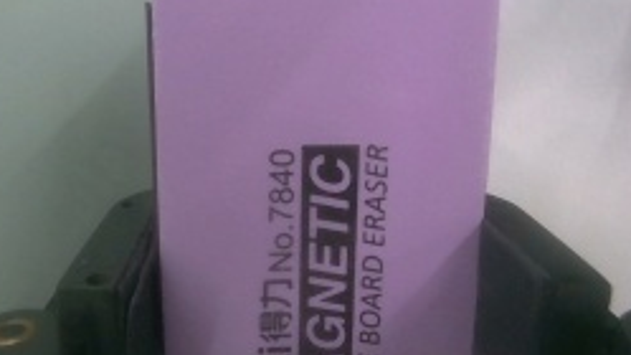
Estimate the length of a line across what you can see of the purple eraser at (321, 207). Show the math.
Real size ≈ 4.8 cm
Endpoints: (160, 207), (482, 207)
Size in the image = 482 - 160 = 322 px
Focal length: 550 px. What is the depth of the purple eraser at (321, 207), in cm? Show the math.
Distance = focal length · real size / size in the image = 550 · 4.8 / 322 = 8.2 cm
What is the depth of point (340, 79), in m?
0.078
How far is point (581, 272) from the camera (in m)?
0.071
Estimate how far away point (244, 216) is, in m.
0.080
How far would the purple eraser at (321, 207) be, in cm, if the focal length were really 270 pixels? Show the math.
Distance = focal length · real size / size in the image = 270 · 4.8 / 322 = 4.0 cm
